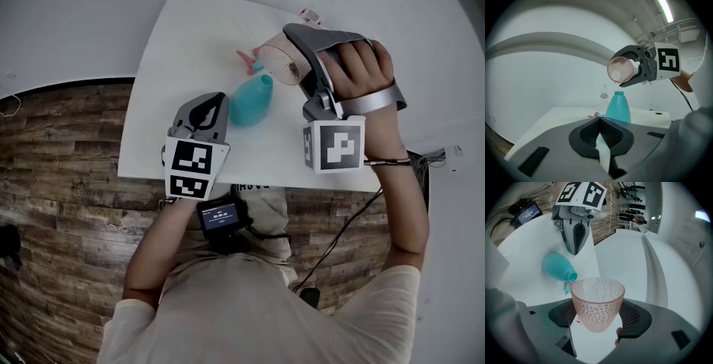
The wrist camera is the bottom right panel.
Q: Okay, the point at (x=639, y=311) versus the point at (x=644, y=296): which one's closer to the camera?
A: the point at (x=639, y=311)
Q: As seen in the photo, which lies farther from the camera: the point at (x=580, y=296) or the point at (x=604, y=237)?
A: the point at (x=604, y=237)
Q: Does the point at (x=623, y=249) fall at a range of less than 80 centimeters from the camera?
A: no
